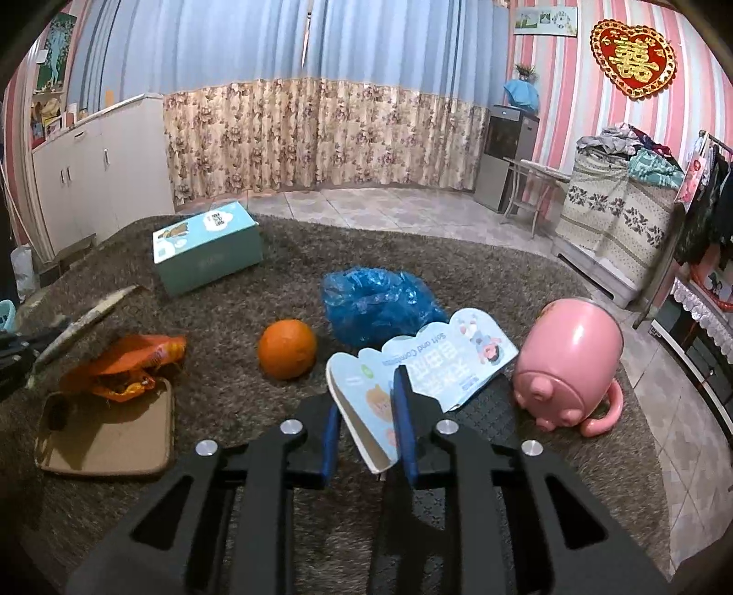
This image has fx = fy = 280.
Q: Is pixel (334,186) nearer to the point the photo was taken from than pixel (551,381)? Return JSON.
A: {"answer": false}
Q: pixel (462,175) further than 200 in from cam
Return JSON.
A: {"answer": false}
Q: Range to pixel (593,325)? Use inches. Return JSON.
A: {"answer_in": 5.6}
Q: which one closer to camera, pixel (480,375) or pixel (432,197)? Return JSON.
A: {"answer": "pixel (480,375)"}
